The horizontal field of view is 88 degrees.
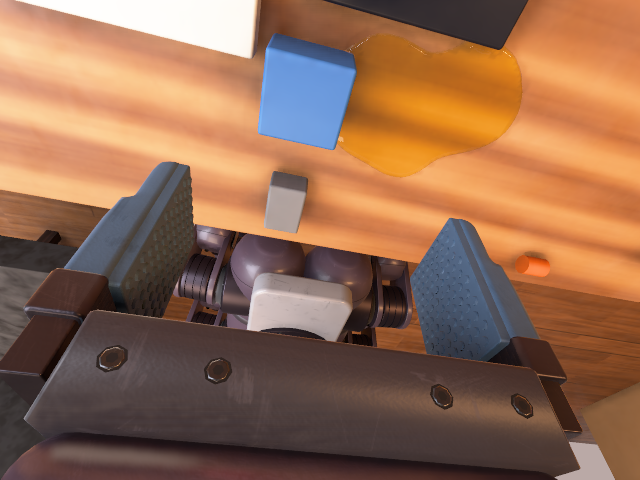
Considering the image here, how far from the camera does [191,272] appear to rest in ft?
2.144

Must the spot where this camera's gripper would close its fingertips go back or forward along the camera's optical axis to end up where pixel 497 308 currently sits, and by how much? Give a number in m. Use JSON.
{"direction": "back", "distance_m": 0.035}

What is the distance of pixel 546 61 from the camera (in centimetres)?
18.2

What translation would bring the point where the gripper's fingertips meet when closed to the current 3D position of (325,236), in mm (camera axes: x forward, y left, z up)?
(147, -6, -1)

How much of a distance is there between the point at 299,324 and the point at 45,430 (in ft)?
1.975

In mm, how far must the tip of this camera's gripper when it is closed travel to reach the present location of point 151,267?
61

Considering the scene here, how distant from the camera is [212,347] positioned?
0.202 feet

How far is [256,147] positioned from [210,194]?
5.6cm

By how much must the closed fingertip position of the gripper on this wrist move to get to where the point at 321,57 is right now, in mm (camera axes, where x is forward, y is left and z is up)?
(30, -2, 85)

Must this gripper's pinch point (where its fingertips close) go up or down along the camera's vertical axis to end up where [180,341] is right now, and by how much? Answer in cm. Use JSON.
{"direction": "down", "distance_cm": 2.3}

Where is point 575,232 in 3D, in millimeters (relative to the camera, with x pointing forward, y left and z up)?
(269, -208, 6)

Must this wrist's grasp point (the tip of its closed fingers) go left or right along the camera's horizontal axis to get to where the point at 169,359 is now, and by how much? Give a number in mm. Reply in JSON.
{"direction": "left", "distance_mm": 25}

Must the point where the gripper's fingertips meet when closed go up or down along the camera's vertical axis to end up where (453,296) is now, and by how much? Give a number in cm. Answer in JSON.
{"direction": "down", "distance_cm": 2.3}

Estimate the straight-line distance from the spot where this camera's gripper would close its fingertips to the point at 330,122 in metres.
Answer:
0.076

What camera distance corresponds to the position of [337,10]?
168mm

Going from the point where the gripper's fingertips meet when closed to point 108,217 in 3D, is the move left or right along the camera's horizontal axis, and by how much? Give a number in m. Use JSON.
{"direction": "left", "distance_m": 0.054}

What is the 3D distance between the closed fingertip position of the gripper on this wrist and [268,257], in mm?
496

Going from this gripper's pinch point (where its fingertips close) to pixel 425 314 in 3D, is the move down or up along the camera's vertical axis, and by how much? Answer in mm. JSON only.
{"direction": "down", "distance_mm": 33}

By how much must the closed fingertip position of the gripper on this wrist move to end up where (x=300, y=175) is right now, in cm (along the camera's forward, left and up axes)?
(10.6, 1.2, 4.2)

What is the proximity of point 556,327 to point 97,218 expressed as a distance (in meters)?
2.190
